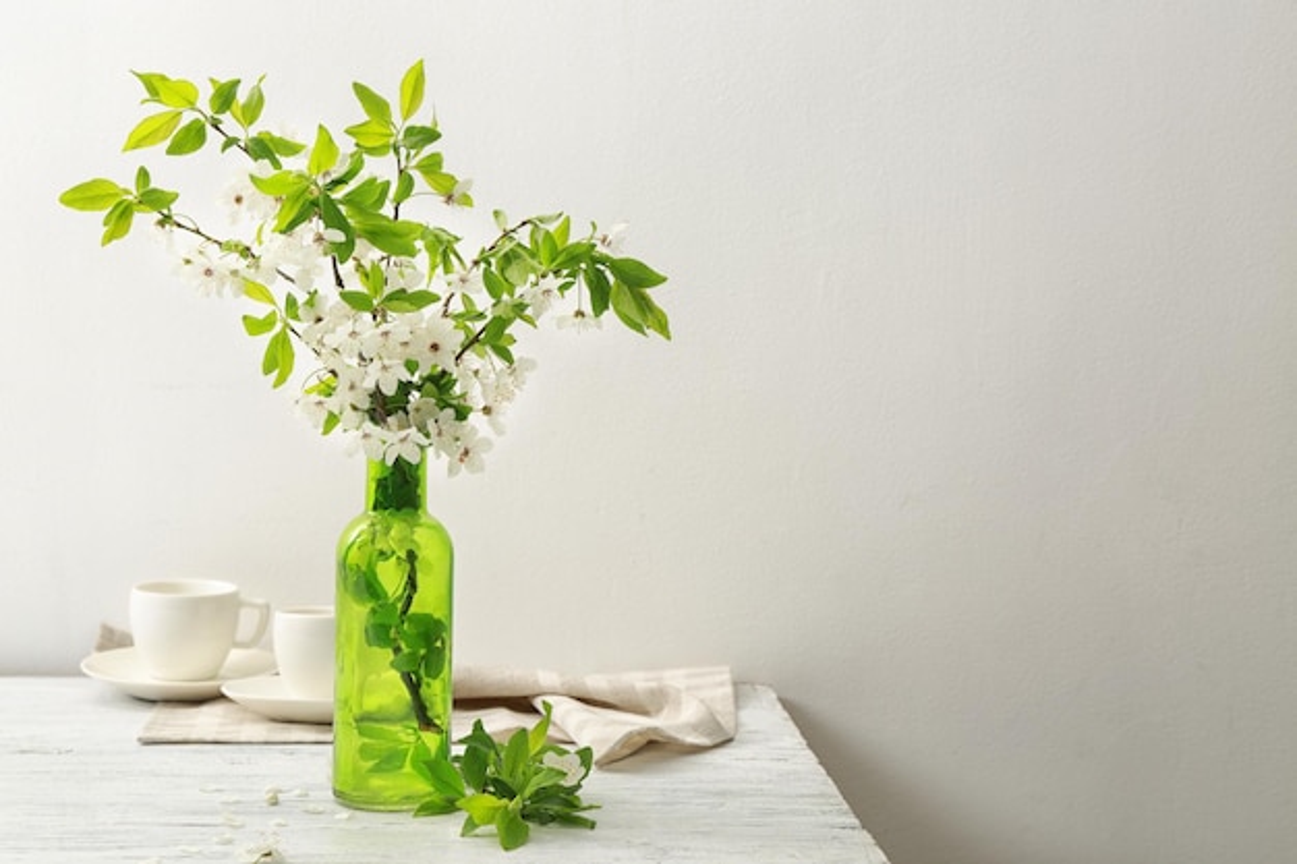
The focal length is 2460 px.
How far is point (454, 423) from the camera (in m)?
1.591
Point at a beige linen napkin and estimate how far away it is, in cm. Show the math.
Location: (508, 707)
Edges: (148, 720), (732, 707)
Size in the image = sqrt((732 - 148)**2 + (720 - 707)**2) = 584 px
Actual size ~ 44.6 cm
Distance = focal length * actual size / size in the image = 2460 * 44.6 / 584 = 187.9 cm
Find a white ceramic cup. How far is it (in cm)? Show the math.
Location: (191, 626)
Edges: (133, 632), (268, 618)
Size in the image = sqrt((268 - 133)**2 + (632 - 618)**2) = 136 px
Actual size ~ 10.3 cm
Distance = focal length * actual size / size in the image = 2460 * 10.3 / 136 = 186.3 cm
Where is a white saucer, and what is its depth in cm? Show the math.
Location: (173, 690)
Edges: (81, 670), (274, 666)
Size in the image = sqrt((274 - 81)**2 + (670 - 666)**2) = 193 px
Actual size ~ 15.0 cm
Distance = focal length * actual size / size in the image = 2460 * 15.0 / 193 = 191.2 cm
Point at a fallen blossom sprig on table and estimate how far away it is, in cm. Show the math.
Location: (510, 784)
Edges: (431, 786), (585, 780)
Size in the image = sqrt((585 - 431)**2 + (786 - 780)**2) = 154 px
Actual size ~ 10.1 cm
Distance = focal length * actual size / size in the image = 2460 * 10.1 / 154 = 161.3 cm
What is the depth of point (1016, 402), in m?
2.016
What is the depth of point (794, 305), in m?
2.008
